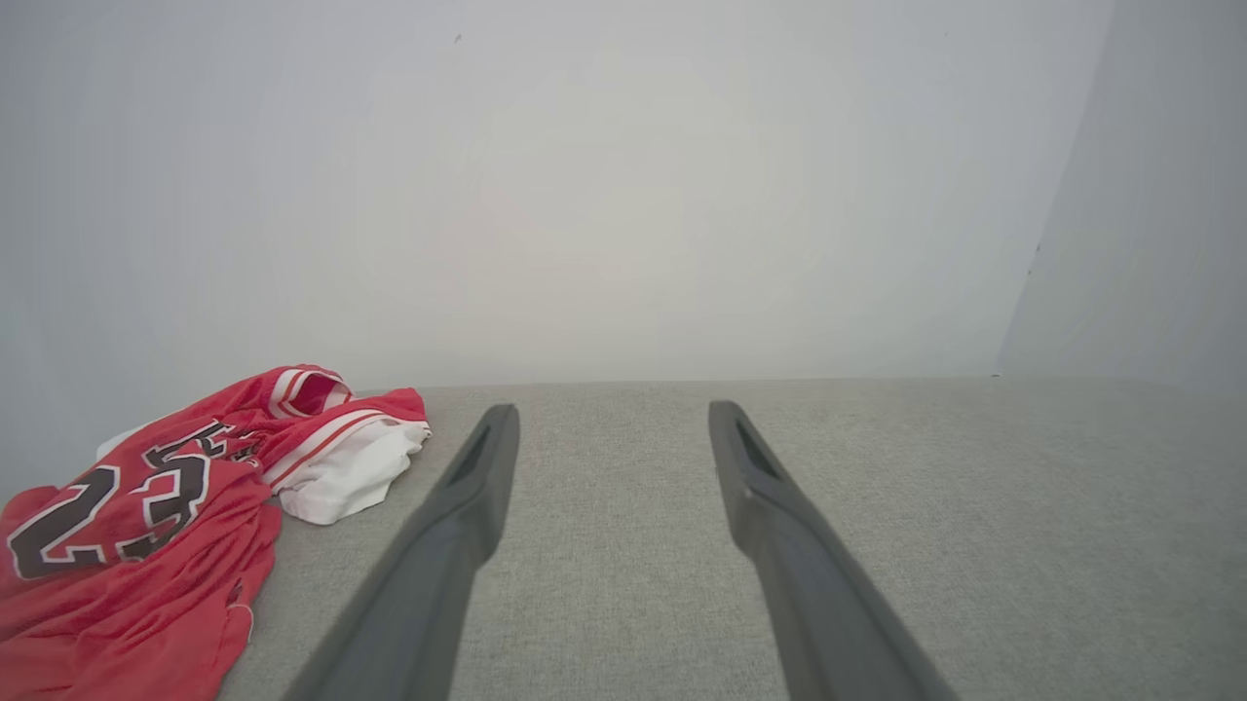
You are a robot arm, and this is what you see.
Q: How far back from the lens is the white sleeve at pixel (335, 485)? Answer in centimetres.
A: Roughly 31.3 cm.
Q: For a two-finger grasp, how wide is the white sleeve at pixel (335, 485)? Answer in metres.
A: About 0.051 m.
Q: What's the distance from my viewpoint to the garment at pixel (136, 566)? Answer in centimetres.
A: It's about 23.1 cm away.
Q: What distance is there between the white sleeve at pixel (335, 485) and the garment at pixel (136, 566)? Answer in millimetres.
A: Straight line: 103 mm.
